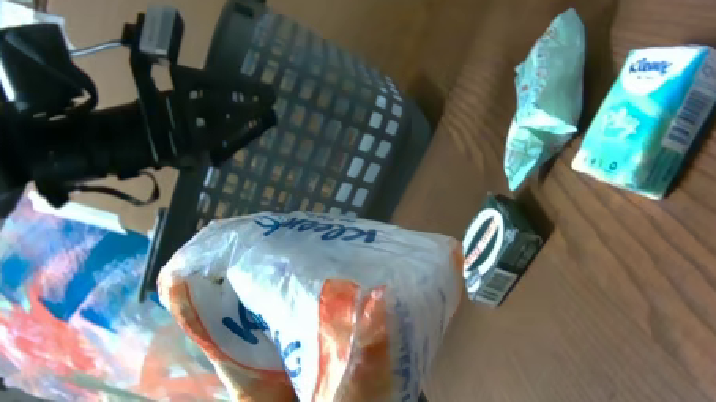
From the camera's angle, does the teal packet near (549, 73) head right if it's pushed at the green-and-white Kleenex tissue pack?
[A] yes [B] no
A
A person stands opposite the camera, facing it. Is 'reach right from the green-and-white Kleenex tissue pack' the right advice for getting the teal packet near (549, 73)?
[A] no [B] yes
B
